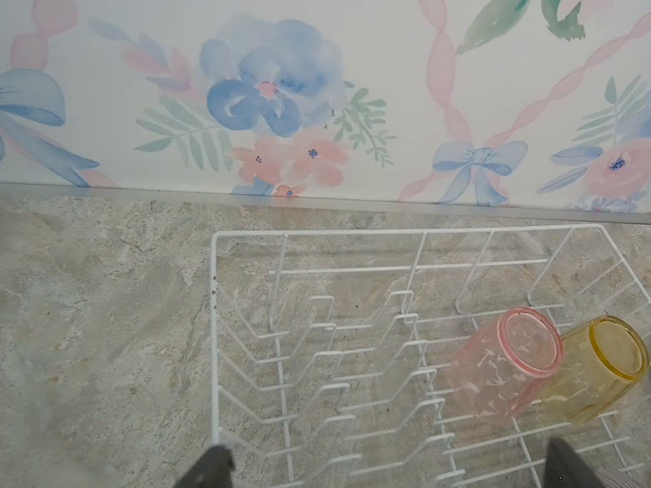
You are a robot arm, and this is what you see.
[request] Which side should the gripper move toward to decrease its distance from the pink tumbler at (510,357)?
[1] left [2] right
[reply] 2
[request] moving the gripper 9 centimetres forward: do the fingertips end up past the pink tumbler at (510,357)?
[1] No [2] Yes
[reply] 1
